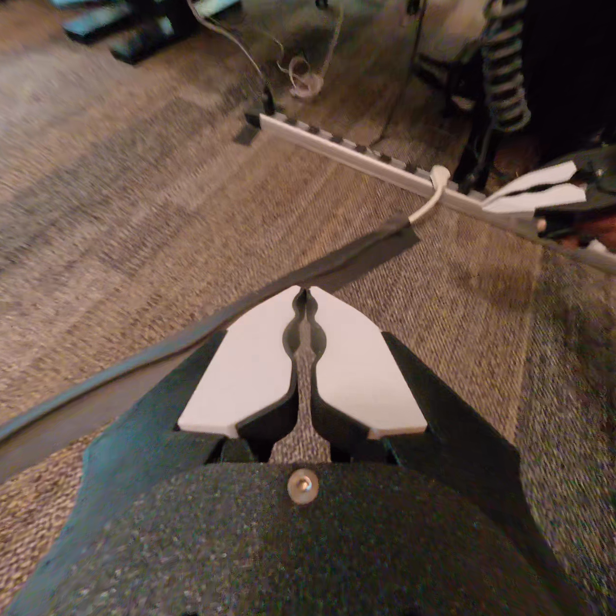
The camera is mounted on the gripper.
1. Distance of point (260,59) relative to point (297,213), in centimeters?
67.4 centimeters.
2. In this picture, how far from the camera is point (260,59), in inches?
32.9 inches.
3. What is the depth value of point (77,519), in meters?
0.047 meters.
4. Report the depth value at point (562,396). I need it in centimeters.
42.2 centimeters.
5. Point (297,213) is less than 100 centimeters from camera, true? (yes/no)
Yes.
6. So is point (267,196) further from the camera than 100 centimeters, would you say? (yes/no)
No.
